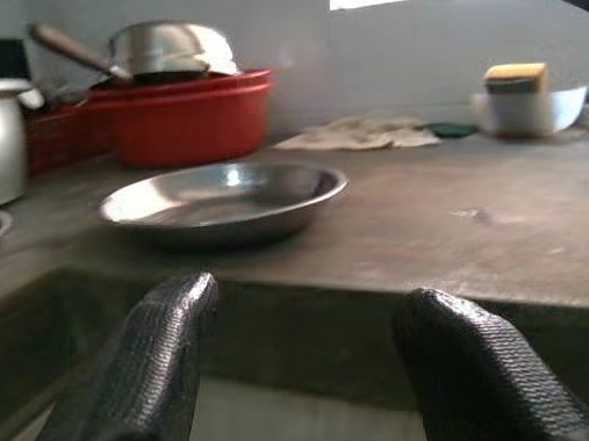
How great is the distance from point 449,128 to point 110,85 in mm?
463

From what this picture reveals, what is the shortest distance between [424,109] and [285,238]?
51.5 centimetres

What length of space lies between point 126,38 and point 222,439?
50.2 cm

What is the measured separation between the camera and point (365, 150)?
2.059ft

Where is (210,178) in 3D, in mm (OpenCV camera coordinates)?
(-75, -38, 422)

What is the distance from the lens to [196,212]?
1.267ft

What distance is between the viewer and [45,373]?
0.980 feet

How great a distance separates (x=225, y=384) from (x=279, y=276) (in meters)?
0.094

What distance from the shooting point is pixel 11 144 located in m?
0.473

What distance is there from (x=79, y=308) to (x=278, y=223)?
0.485ft

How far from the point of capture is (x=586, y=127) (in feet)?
2.068

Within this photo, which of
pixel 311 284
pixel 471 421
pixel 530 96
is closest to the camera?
pixel 471 421

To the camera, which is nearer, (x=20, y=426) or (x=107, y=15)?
(x=20, y=426)

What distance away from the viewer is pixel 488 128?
64.0cm

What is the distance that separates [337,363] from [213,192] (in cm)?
21.1

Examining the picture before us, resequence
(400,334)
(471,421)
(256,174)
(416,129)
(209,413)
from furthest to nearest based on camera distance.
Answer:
(416,129), (256,174), (209,413), (400,334), (471,421)

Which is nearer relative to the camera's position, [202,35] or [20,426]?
[20,426]

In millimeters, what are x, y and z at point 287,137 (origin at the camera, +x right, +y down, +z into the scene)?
(-12, -138, 793)

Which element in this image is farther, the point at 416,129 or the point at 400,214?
the point at 416,129

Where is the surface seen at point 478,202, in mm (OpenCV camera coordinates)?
(143, -14, 373)

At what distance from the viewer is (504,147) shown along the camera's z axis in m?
0.566

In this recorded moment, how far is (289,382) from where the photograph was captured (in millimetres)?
277

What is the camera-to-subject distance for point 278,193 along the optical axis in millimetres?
406
